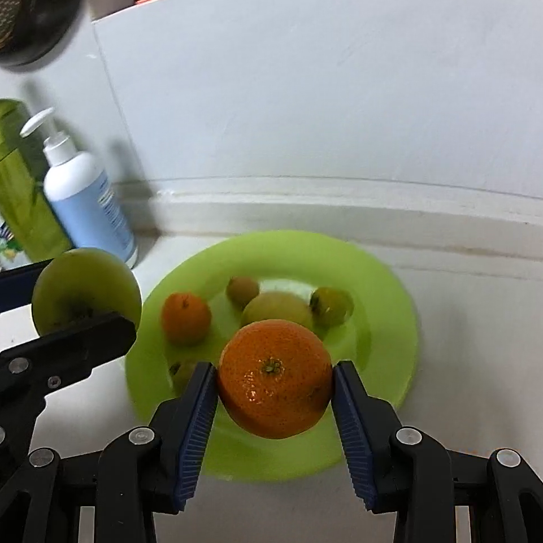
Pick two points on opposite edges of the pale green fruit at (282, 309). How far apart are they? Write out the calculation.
Actual size ≈ 4.5 cm
Edges: (245, 307), (311, 311)
Size in pixels = √((311 - 245)² + (311 - 307)²) = 66 px
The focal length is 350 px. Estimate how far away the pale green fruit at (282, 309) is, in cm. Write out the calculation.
Distance = focal length × actual size / size in pixels = 350 × 4.5 / 66 = 23.9 cm
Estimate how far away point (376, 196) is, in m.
0.301
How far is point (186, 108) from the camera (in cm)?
28.2
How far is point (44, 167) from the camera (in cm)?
28.2
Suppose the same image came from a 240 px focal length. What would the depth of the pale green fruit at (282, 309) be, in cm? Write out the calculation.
Distance = focal length × actual size / size in pixels = 240 × 4.5 / 66 = 16.4 cm
